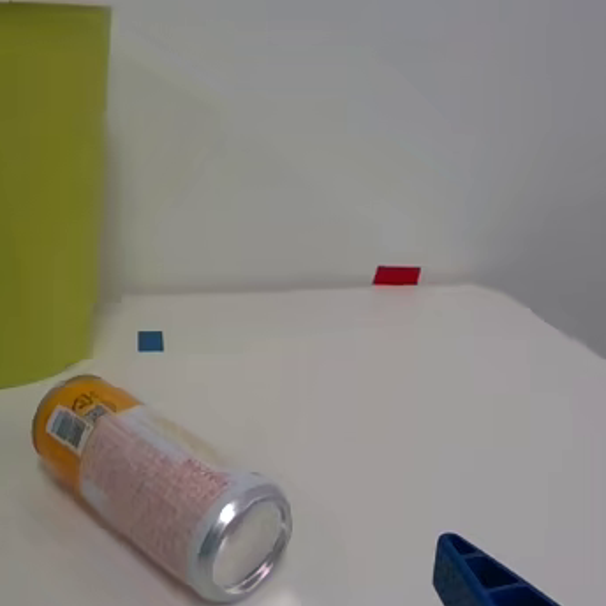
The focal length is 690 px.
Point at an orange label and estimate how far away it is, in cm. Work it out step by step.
Pixel: (60, 427)
Edges: (47, 462), (105, 383)
Size in pixels = √((105 − 47)² + (462 − 383)²) = 98 px
Physical size ≈ 4.9 cm
Depth = focal length × physical size / size in pixels = 690 × 4.9 / 98 = 34.5 cm
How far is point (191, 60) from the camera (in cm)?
53.5
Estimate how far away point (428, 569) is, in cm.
30.7
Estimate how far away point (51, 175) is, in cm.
41.2
